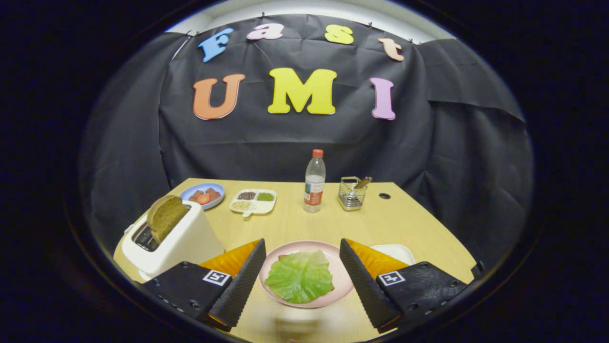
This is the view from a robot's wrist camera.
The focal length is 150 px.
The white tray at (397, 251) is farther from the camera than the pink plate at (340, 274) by 0.051m.
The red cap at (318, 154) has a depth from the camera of 0.442m.
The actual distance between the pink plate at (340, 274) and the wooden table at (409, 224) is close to 0.346m.
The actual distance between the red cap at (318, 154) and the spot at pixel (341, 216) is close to 0.252m.
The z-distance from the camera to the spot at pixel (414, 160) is 0.842m.
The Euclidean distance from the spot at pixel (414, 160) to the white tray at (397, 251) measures 0.791m.
